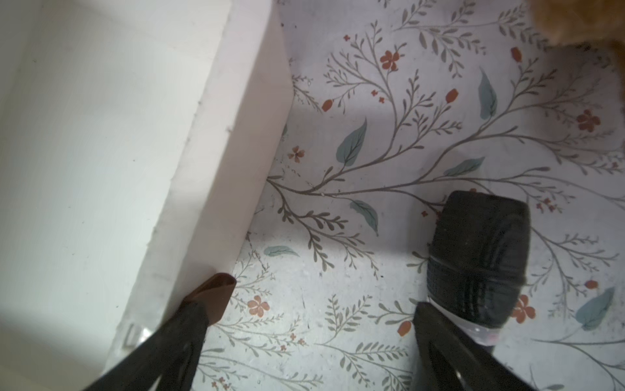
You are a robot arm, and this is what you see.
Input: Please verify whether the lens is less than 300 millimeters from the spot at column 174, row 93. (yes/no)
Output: yes
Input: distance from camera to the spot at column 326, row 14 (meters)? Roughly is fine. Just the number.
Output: 0.15
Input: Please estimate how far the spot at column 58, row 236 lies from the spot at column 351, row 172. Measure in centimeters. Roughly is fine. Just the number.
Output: 21
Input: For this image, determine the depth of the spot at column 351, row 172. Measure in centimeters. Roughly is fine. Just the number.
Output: 15
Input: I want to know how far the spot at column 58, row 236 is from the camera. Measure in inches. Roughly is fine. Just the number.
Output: 6
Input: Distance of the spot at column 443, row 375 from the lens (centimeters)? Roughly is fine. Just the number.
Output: 8
